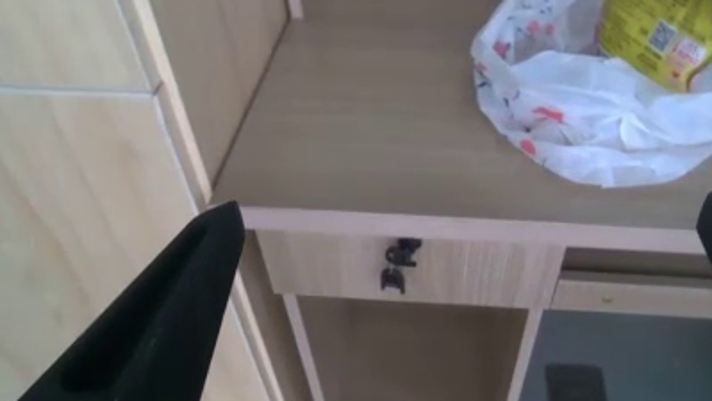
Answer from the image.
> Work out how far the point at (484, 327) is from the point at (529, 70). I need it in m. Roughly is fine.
0.62
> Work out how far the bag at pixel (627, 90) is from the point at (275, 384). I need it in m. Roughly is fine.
0.52
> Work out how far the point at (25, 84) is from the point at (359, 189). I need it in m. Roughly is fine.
0.26
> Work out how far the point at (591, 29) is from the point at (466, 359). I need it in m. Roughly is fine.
0.59
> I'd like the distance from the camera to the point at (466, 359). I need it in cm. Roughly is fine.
98
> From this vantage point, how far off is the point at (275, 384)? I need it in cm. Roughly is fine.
73
